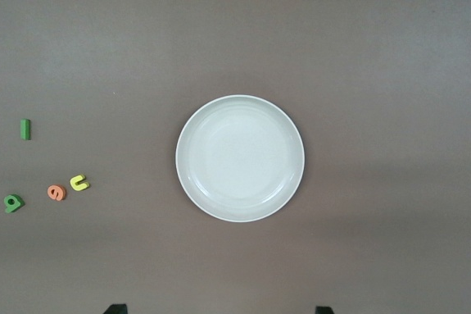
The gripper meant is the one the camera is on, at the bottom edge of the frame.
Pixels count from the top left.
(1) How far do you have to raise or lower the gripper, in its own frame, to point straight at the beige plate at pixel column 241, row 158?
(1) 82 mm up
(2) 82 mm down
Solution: 1
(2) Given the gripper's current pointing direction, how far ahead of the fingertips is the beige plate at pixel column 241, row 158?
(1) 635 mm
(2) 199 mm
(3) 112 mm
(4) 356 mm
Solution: 4
